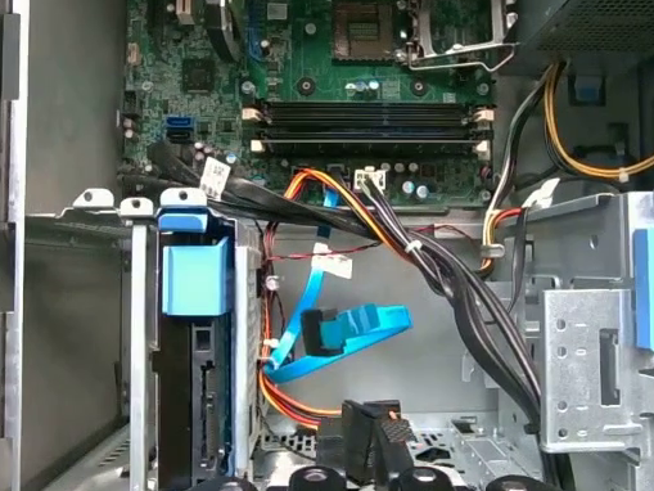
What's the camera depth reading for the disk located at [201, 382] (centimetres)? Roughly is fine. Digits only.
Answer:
20
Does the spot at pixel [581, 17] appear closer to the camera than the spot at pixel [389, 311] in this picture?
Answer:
no
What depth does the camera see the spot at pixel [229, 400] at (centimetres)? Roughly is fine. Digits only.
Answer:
21
